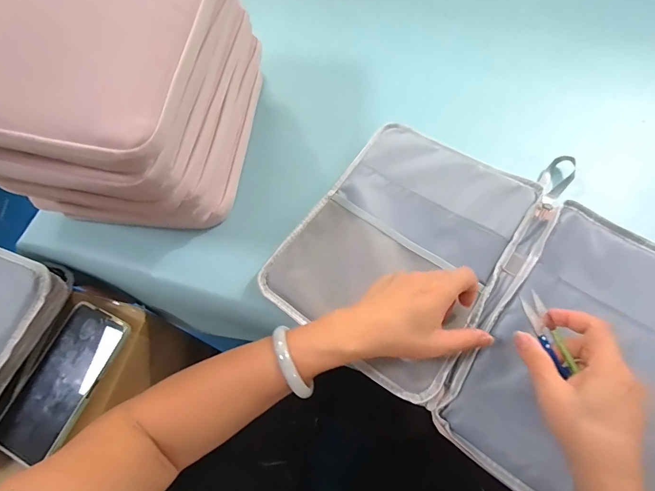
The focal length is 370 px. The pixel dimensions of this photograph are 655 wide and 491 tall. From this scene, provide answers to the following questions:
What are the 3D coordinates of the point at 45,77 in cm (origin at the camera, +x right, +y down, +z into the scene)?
(-30.8, -18.3, 40.1)

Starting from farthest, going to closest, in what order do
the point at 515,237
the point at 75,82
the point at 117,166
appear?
1. the point at 75,82
2. the point at 515,237
3. the point at 117,166

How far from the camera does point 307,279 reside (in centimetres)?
40.3

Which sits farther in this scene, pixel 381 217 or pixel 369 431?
pixel 369 431

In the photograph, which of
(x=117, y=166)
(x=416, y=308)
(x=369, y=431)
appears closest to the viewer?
(x=117, y=166)

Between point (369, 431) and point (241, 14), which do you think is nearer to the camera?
point (241, 14)

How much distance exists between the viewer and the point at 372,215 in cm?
42.9

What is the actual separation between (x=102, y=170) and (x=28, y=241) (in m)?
0.267

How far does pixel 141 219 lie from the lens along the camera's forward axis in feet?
1.369

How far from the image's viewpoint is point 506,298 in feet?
1.250

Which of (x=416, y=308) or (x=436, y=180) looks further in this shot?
(x=436, y=180)

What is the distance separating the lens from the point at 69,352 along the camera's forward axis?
0.395m

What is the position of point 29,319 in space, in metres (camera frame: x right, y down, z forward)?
(-0.313, 0.078, 0.382)

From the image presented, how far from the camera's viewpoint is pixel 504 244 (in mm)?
403

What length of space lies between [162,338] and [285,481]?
27.9cm

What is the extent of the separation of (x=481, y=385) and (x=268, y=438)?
33.9 centimetres

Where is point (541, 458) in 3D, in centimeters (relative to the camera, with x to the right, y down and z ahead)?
(19.0, 19.0, 32.5)

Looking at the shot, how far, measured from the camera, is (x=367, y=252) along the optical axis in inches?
16.38

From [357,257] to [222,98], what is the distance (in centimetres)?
22.8

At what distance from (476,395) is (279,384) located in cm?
19.5

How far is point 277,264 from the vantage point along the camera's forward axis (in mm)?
410

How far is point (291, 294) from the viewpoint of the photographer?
0.396 meters

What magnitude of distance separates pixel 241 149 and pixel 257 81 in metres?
0.117
